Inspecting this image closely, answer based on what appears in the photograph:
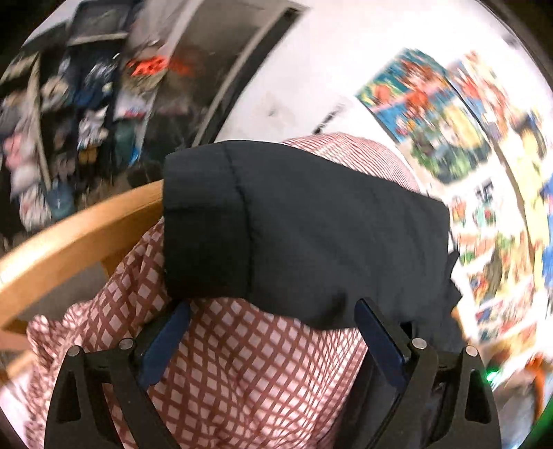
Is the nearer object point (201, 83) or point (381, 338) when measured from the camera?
point (381, 338)

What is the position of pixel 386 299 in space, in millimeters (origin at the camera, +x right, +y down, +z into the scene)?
(103, 54, 170)

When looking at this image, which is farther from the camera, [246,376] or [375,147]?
[375,147]

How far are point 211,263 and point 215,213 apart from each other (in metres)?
0.024

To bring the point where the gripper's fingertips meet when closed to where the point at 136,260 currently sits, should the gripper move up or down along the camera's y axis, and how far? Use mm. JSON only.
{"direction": "up", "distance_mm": 25}

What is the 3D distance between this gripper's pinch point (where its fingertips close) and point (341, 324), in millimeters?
52

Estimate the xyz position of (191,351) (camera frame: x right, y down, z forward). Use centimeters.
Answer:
(-4.0, 5.4, 8.7)

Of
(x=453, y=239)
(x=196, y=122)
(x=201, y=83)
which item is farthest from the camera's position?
(x=196, y=122)

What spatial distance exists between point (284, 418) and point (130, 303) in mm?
110

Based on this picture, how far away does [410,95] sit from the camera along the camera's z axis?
513 millimetres

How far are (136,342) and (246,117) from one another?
1.145 m

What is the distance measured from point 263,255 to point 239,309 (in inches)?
1.23

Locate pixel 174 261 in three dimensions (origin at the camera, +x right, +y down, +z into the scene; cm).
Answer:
(-4.6, 1.0, 9.2)

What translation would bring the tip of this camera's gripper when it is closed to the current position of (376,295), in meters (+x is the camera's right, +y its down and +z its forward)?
(0.085, 0.011, 0.029)

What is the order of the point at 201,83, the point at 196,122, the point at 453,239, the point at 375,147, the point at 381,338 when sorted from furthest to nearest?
the point at 196,122, the point at 201,83, the point at 453,239, the point at 375,147, the point at 381,338

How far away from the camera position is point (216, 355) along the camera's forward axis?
0.094 meters

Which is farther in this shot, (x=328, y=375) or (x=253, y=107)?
(x=253, y=107)

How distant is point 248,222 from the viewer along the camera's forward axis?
0.362 feet

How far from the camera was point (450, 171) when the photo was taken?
1.776ft

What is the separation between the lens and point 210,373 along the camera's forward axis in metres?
0.086

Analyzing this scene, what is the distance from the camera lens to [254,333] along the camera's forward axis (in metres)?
0.106

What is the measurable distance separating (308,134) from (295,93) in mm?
206

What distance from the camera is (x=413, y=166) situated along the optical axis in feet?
2.056

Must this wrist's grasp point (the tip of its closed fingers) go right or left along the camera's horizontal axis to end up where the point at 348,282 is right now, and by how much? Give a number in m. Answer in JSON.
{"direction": "right", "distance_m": 0.051}

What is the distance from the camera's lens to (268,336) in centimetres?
10.8

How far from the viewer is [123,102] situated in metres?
1.042

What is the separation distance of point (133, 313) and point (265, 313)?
0.069m
